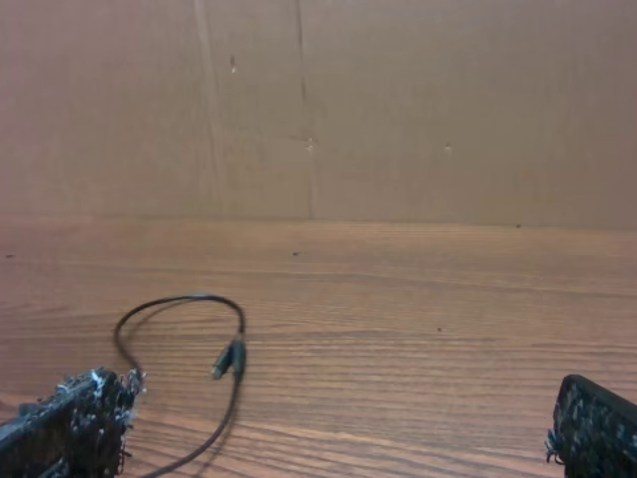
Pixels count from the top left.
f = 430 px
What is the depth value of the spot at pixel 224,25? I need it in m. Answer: 0.576 m
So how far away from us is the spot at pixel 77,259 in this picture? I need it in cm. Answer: 60.0 cm
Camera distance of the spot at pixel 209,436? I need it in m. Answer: 0.314 m
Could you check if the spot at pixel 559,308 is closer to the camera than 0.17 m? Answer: no
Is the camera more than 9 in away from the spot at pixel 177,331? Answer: yes
